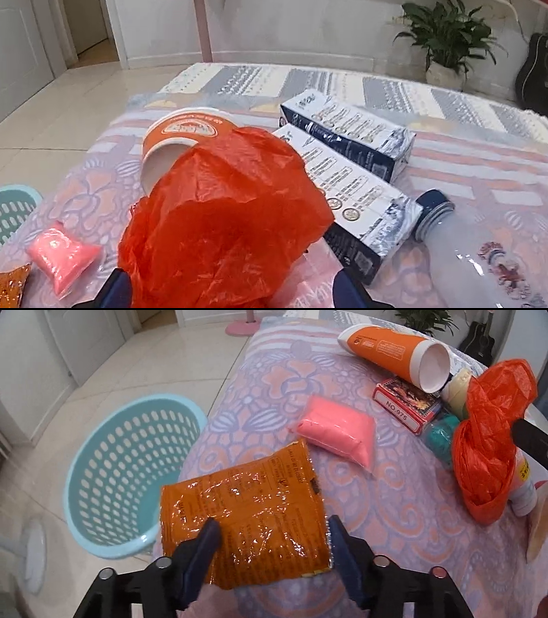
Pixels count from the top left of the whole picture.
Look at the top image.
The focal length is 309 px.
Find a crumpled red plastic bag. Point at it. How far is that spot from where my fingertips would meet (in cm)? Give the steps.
Where the fingertips would meet: at (237, 280), depth ≈ 12.9 cm
Crumpled red plastic bag: at (216, 266), depth ≈ 11.9 cm
Forward = object depth − fingertip depth = 11.9 − 12.9 = -1.0 cm
Right of the fingertips ≈ -0.9 cm
Down from the fingertips ≈ -0.9 cm
Distance = √(forward² + right² + down²) = √((-1.0)² + (-0.9)² + (-0.9)²) = 1.6 cm
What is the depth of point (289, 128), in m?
0.249
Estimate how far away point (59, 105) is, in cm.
158.7
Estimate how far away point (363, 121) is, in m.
0.280
